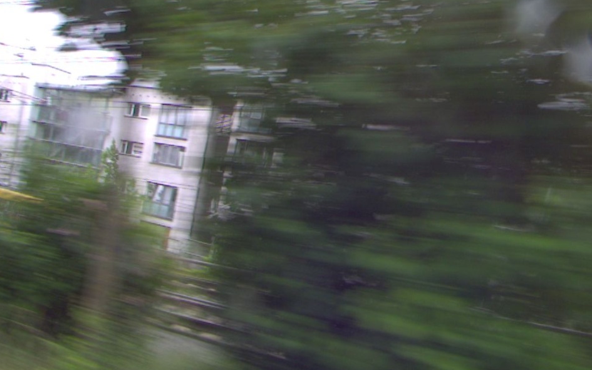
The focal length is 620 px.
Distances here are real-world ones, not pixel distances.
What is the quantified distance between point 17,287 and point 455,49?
14.5ft

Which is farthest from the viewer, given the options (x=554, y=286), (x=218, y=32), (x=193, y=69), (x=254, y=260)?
(x=254, y=260)

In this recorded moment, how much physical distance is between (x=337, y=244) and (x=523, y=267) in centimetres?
120

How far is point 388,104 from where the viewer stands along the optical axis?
2739 mm

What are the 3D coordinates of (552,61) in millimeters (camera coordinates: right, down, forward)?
(939, -440, 2213)

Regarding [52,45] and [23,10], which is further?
[52,45]

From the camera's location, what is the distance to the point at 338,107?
3.27m

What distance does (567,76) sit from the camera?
87.3 inches

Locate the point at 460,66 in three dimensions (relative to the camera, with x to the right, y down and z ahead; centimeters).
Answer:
(60, -41, 222)

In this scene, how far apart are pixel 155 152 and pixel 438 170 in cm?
4480

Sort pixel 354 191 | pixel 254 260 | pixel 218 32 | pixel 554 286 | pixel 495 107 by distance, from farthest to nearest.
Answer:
1. pixel 254 260
2. pixel 218 32
3. pixel 354 191
4. pixel 495 107
5. pixel 554 286

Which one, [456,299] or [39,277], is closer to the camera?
[456,299]

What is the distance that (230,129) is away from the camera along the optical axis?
3887mm

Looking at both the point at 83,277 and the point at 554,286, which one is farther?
the point at 83,277

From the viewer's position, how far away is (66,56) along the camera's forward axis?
5902 mm

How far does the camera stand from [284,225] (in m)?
3.20

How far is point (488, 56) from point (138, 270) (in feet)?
13.4

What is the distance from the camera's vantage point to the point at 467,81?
7.34 feet

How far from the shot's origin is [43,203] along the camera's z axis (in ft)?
18.7

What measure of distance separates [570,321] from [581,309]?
7 centimetres

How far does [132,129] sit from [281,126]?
2.11 m

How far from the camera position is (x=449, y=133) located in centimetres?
251

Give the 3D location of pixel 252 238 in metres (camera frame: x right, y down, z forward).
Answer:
(-0.24, 0.30, 3.62)
